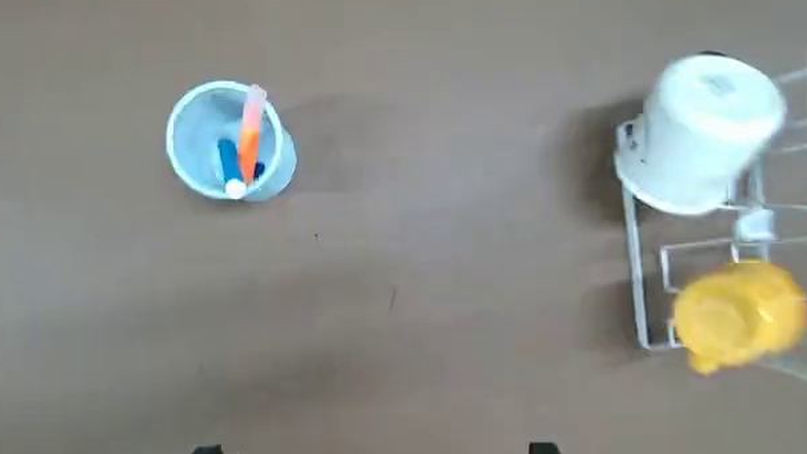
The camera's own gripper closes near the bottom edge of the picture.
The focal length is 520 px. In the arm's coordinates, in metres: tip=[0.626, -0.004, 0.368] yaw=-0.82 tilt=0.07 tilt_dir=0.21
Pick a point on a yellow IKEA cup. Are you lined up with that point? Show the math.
Yellow IKEA cup: pixel (742, 313)
Spot straight below the gripper: (390, 299)
Error right in the image ≈ 0.251 m
Error up in the image ≈ 0.005 m, after correcting for the viewing angle (in raw pixels, the point is below the landing spot)
Image right, in the arm's axes = (cos(yaw), sin(yaw)) = (cos(-0.82), sin(-0.82)) = (0.682, -0.731)
Image up, in the arm's axes = (-sin(yaw), cos(yaw)) = (0.731, 0.682)
Move = error right × image right + error up × image up = 0.251 × (0.682, -0.731) + 0.005 × (0.731, 0.682) = (0.175, -0.180) m
Goal = tip + move = (0.626, -0.004) + (0.175, -0.180) = (0.801, -0.184) m
Distance to move = √(0.175² + (-0.180)²) = 0.251 m
Lined up (within 0.02 m)? 0.251 ≥ 0.02, so no
